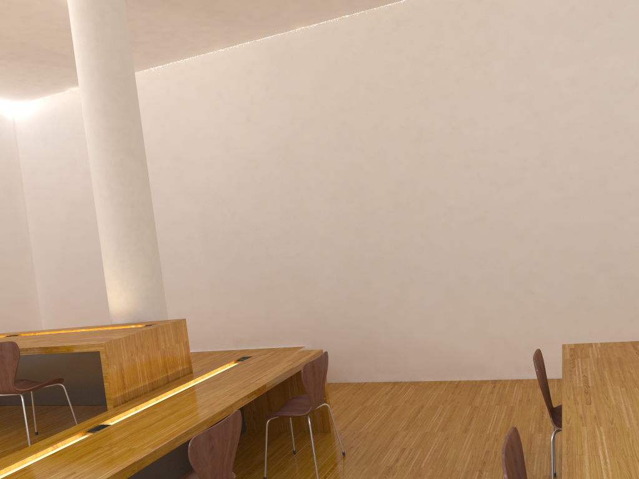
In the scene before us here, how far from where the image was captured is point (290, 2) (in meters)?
4.81

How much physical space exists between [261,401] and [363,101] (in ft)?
9.23

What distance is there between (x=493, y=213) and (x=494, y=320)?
3.02ft

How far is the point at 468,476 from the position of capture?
10.0 feet

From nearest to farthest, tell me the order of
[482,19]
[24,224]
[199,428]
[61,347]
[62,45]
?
[199,428], [61,347], [482,19], [62,45], [24,224]

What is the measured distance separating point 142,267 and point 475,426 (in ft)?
8.77

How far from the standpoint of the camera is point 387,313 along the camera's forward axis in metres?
5.17

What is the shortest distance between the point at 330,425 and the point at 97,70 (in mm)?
3163

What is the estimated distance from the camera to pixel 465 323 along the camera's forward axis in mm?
4880

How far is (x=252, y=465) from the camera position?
3625mm

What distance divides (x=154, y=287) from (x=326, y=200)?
6.15ft

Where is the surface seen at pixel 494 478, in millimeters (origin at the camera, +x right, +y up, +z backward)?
(949, -1294, -3000)

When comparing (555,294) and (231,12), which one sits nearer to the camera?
(555,294)

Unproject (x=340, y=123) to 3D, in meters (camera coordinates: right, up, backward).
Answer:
(0.20, 1.10, -5.25)

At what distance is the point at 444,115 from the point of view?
15.9ft

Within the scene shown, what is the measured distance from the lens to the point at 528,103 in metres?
4.58

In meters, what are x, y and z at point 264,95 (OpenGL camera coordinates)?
(-0.56, 1.45, -5.56)

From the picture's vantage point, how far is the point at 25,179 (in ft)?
22.9

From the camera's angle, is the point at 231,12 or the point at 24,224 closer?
the point at 231,12

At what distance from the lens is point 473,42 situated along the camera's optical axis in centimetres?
472

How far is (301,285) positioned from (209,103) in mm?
2156

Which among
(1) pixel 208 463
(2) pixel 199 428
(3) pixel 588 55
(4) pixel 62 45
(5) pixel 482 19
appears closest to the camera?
(1) pixel 208 463

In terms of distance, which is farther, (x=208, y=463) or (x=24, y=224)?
(x=24, y=224)
